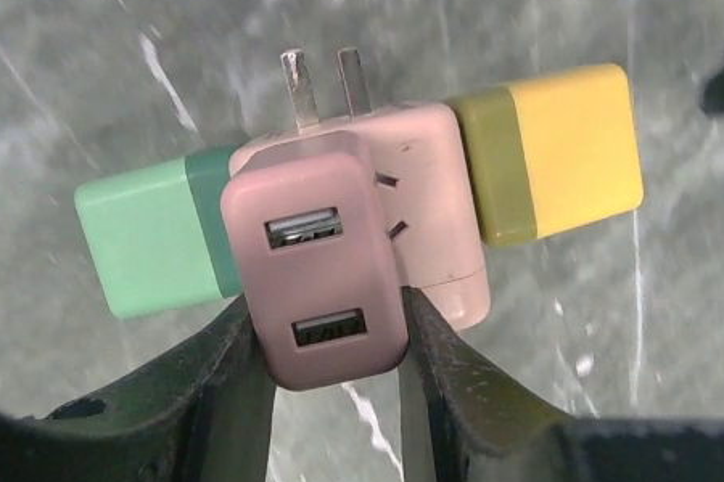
**To get to the plug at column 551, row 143, does the pink socket block at column 300, row 285 need to travel up or down in the frame?**
up

**Does the width of the plug fall short of 0.099 m? (yes/no)**
Yes.

**Which way across the photo must the plug be dragged so that it reaches the pink socket block at column 300, row 285? Answer right or left.**
left

